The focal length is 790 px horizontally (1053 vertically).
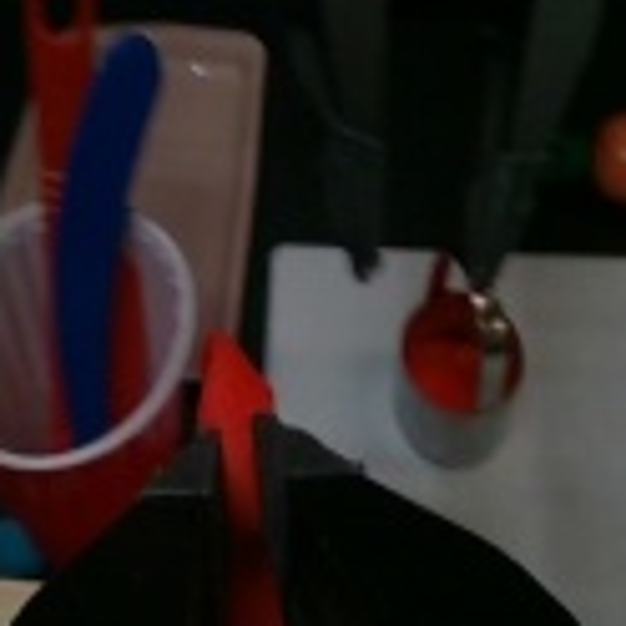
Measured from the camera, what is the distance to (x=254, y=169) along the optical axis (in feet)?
1.76

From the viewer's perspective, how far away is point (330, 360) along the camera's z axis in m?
0.46

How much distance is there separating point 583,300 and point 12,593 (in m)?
0.35

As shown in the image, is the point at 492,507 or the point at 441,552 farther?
the point at 492,507

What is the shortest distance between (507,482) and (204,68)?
322 mm

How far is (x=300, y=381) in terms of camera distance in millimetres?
449

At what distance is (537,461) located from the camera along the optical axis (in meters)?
0.43

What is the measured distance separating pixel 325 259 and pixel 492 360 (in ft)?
0.42

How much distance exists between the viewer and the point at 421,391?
1.326 ft

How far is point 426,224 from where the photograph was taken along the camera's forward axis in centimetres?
52.0

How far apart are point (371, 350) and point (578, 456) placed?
118 mm

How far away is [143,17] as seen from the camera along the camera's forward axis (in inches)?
24.72

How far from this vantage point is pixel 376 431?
0.43 m

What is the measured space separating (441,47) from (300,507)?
0.54m

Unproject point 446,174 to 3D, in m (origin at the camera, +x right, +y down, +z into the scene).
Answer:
(0.088, -0.069, 0.543)

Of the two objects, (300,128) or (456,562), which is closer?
(456,562)

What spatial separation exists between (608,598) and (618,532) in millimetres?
29

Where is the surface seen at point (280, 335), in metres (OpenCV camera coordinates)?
(-0.020, 0.010, 0.466)

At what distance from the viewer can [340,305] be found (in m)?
0.48

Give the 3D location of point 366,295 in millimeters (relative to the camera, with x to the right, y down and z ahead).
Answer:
(31, -8, 483)

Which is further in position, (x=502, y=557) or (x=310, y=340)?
(x=310, y=340)
